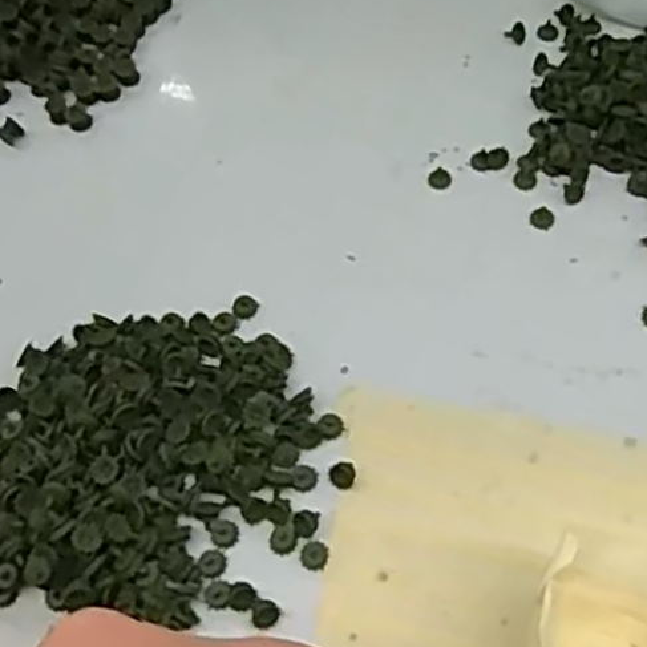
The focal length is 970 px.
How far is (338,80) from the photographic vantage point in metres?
0.324

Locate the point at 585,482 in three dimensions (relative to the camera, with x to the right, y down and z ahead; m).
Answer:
(0.068, 0.042, 0.252)

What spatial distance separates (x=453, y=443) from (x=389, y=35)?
14.9cm

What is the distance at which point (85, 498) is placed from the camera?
0.831ft

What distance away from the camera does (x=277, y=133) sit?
31.7cm

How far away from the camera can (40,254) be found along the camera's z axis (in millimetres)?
306

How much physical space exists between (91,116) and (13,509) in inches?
5.32

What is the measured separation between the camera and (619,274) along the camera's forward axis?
0.279 metres

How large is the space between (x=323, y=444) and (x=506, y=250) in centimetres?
8.0

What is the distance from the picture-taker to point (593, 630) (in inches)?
8.10

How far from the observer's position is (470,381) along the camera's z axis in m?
0.268

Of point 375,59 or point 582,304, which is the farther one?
point 375,59

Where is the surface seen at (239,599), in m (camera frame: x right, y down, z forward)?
(-0.020, 0.068, 0.248)

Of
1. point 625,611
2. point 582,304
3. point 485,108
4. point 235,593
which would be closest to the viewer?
point 625,611

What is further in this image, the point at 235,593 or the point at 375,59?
the point at 375,59

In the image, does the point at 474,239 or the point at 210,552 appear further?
the point at 474,239

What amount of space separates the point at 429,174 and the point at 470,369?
68mm

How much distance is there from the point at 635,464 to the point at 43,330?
16.9cm

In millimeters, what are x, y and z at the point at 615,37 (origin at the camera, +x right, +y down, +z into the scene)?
(97, -95, 313)

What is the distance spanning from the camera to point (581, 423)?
26.0cm

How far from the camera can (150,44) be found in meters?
0.336

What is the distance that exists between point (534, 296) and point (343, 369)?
59 millimetres

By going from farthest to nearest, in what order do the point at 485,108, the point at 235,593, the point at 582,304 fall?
1. the point at 485,108
2. the point at 582,304
3. the point at 235,593
